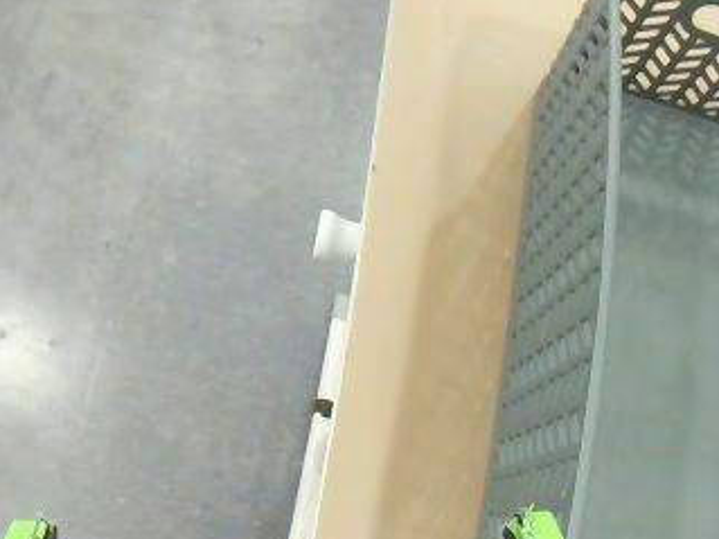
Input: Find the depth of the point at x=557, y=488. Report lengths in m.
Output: 0.29 m
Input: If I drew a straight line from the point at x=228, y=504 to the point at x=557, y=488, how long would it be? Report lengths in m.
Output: 0.93 m
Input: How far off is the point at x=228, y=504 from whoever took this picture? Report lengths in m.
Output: 1.14 m
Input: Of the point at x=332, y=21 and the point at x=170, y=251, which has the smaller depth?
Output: the point at x=170, y=251
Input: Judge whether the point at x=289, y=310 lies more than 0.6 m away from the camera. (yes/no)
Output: yes
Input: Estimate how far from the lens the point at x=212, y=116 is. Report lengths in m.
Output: 1.34 m
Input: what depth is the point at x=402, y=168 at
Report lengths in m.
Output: 0.42 m
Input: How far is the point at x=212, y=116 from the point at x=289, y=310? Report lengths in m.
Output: 0.36 m
